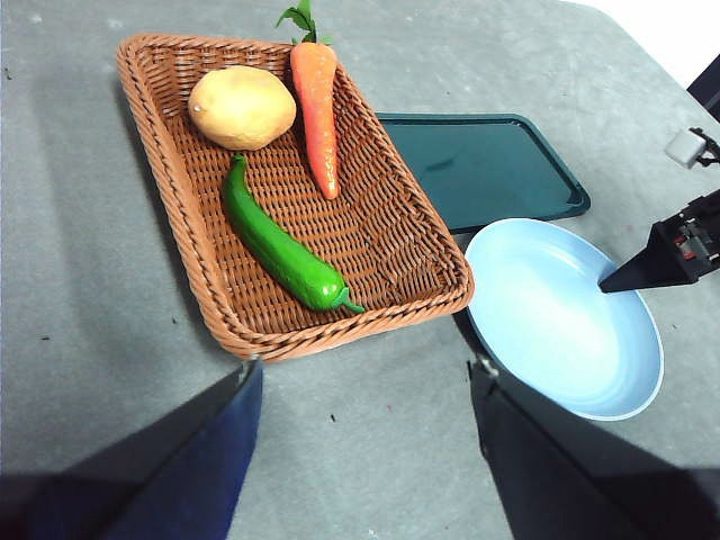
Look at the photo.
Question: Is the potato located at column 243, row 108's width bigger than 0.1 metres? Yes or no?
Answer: no

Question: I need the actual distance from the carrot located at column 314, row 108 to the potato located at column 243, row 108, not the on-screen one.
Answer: 0.068 metres

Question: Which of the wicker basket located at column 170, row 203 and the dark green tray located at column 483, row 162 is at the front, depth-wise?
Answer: the wicker basket

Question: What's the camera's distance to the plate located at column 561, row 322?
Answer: 0.469 metres

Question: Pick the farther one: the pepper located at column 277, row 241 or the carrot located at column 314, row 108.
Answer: the carrot

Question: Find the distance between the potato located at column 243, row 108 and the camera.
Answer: 0.385 metres

